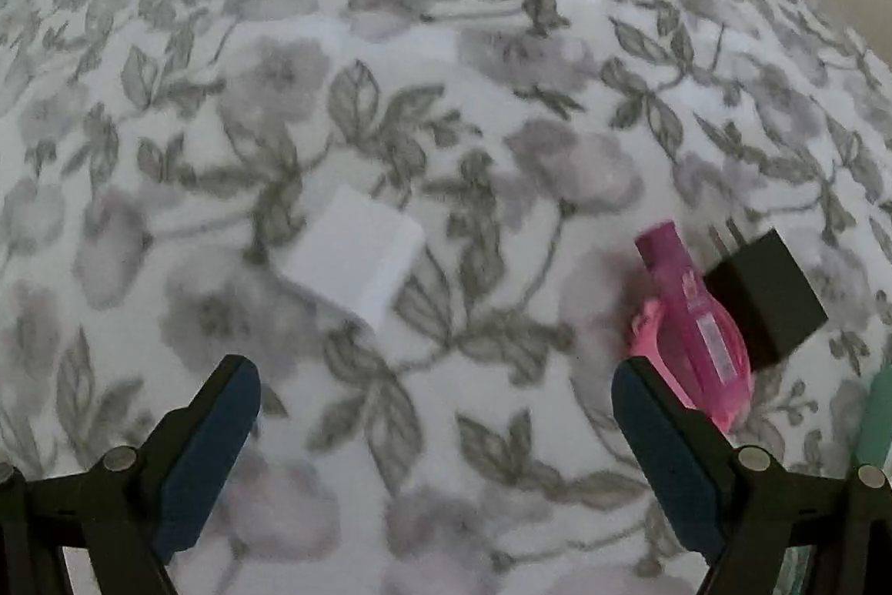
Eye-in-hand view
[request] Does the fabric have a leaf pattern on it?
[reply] Yes, it does.
[request] What's the distance from my viewpoint to the black charger at <768, 300>, in centimeters? Return JSON.
[reply] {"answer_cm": 15.8}
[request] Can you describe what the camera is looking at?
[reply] A few small objects lie on a white fabric printed with grey leaves and pale purple flowers. There is a white block on its own, and to the right a pink tube and a pink ring-shaped item sit against a black block with metal prongs. The two dark fingers of a gripper reach in from the bottom corners.
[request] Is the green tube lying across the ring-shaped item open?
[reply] The tube lying across the ring-shaped item is pink, not green, and its end looks capped.
[request] i wonder if the white charger at <356, 263> is wider than 10 centimeters
Return JSON.
[reply] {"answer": false}
